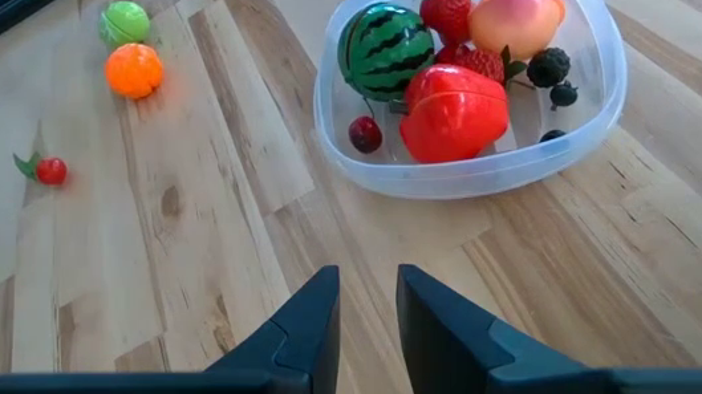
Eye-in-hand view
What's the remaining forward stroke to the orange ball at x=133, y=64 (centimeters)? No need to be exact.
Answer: 34 centimeters
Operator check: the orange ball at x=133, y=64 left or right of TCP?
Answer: left
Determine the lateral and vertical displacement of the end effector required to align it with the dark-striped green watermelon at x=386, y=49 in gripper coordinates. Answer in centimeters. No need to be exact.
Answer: right: 3 centimeters and up: 6 centimeters
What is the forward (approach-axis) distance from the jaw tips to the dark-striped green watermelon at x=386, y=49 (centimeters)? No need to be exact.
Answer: 20 centimeters
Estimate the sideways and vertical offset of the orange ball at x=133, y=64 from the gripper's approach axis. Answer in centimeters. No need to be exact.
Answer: left: 20 centimeters and up: 4 centimeters
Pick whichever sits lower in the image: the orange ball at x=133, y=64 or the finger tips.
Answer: the finger tips
